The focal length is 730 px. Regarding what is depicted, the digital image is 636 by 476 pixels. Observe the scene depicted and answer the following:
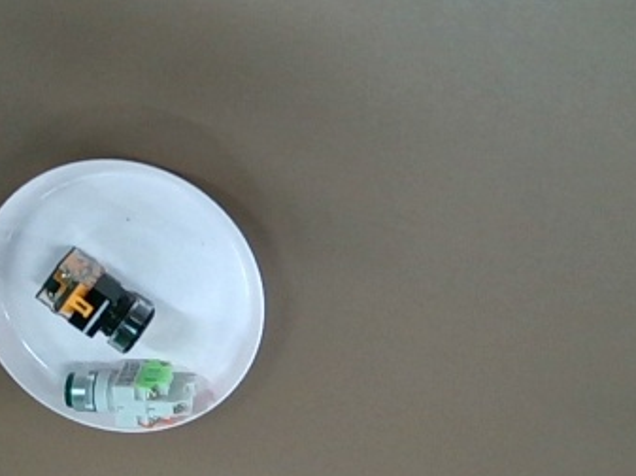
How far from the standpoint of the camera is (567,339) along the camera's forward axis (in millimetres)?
475

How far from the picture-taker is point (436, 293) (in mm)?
464

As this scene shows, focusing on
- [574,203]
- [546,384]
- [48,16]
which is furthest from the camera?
[546,384]

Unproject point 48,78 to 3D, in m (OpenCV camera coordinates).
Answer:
(-0.159, -0.094, 0.420)

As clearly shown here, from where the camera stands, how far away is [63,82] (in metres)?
0.420

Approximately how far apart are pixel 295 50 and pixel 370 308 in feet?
0.541

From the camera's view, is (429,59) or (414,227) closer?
(429,59)

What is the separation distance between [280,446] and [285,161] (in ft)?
0.649

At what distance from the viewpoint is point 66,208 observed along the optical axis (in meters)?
0.439

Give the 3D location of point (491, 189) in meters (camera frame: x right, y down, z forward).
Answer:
(0.101, -0.028, 0.445)

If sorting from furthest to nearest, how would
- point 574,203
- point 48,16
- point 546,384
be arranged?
point 546,384, point 574,203, point 48,16

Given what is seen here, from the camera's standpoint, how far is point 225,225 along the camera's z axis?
1.430 feet

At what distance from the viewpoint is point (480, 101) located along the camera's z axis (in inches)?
16.90

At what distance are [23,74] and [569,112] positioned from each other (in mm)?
315

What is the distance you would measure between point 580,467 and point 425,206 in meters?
0.213

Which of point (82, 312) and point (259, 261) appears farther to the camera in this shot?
point (259, 261)

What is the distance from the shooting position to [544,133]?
435 mm

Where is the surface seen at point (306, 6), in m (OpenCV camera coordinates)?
(-0.007, -0.128, 0.412)

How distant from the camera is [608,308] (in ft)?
1.538

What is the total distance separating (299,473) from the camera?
0.504 metres

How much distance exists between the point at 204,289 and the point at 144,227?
0.179 feet

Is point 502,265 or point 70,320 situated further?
point 502,265

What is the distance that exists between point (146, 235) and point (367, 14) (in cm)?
18.3
